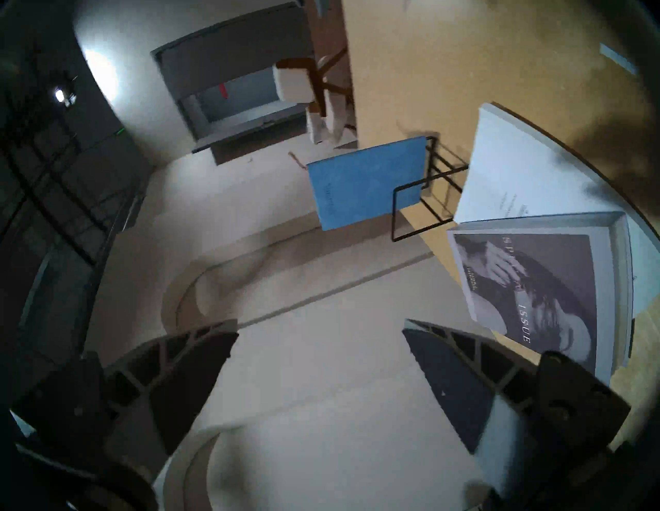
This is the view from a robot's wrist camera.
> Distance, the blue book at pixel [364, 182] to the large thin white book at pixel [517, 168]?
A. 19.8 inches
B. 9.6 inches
B
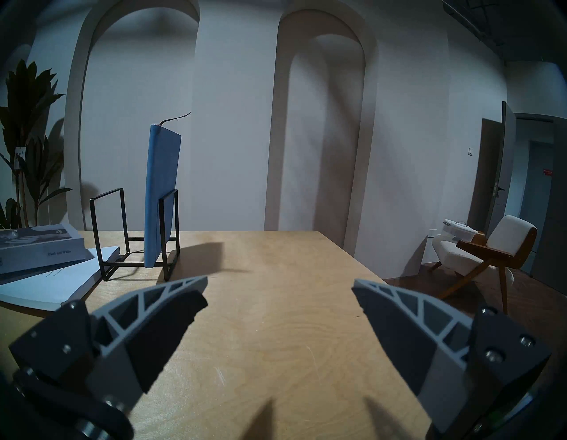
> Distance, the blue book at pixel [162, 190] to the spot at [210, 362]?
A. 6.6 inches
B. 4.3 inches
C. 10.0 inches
C
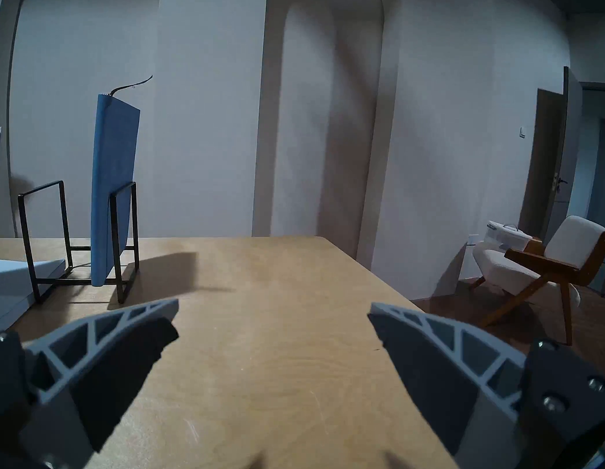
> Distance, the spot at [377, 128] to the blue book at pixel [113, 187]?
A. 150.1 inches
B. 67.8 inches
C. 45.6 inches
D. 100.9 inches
B
